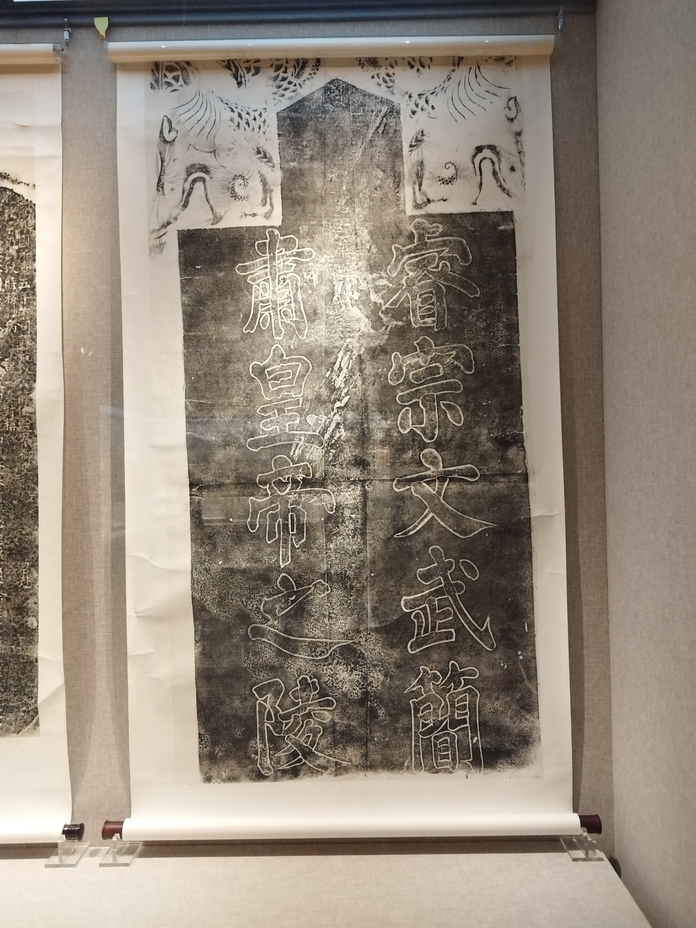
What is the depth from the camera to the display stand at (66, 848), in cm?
173.6
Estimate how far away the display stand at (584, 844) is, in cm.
172.0
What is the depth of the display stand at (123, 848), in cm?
173.4
